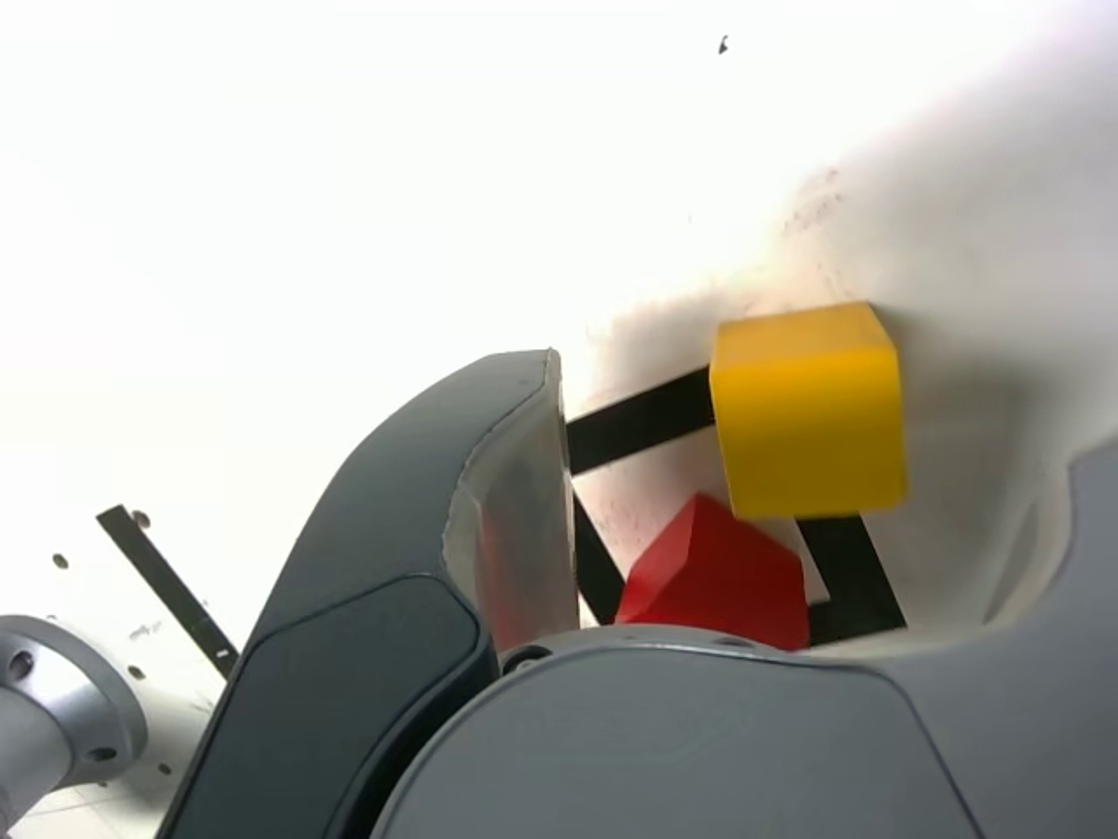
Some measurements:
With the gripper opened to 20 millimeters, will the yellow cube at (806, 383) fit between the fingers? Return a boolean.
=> false
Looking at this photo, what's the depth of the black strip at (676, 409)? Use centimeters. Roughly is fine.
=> 21
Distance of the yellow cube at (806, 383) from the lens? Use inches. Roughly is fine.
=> 6
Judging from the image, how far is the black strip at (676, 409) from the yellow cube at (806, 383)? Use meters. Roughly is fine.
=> 0.06
